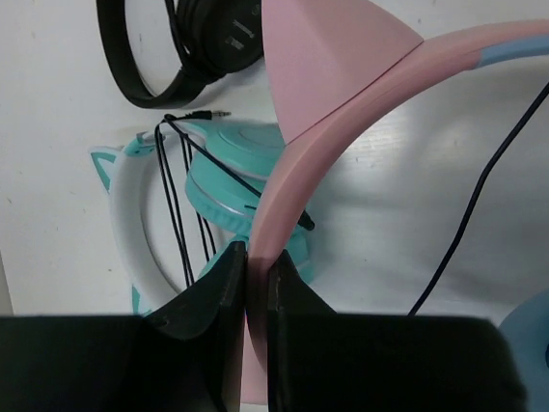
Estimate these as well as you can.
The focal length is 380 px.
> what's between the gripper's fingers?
the pink headband
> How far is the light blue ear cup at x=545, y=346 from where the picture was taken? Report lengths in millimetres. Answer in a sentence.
The distance between the lens and the light blue ear cup at x=545, y=346 is 158 millimeters.
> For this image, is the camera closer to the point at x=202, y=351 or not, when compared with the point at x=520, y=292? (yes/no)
yes
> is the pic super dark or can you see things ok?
bright enough to see fine
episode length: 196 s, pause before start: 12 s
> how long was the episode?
196 s
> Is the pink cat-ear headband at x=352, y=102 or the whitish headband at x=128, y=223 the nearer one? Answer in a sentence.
In the comparison between the pink cat-ear headband at x=352, y=102 and the whitish headband at x=128, y=223, the closer to the camera is the pink cat-ear headband.
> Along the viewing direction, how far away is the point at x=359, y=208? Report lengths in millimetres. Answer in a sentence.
The distance between the lens and the point at x=359, y=208 is 264 millimeters.
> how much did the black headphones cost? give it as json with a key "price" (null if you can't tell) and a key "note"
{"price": null, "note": "can't tell the price from a photo"}
